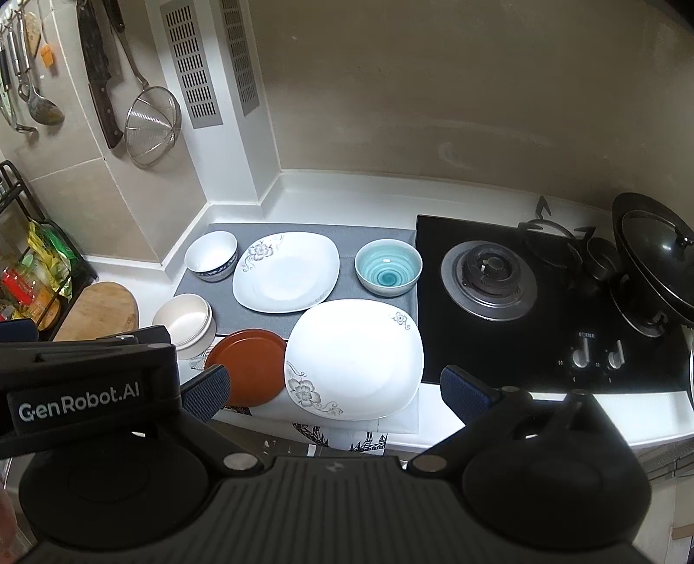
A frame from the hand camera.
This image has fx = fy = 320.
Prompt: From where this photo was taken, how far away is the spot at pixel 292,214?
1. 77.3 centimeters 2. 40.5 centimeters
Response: 1. 77.3 centimeters

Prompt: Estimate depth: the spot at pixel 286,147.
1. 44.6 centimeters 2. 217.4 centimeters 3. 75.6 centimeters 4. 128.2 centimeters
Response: 3. 75.6 centimeters

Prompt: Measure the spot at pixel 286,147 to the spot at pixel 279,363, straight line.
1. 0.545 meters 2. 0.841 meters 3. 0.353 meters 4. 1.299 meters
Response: 1. 0.545 meters

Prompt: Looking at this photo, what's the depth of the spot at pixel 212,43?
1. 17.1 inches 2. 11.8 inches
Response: 1. 17.1 inches

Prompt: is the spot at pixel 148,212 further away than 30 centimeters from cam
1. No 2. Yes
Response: 2. Yes

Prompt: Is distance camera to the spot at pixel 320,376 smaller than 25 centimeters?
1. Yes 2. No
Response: 2. No

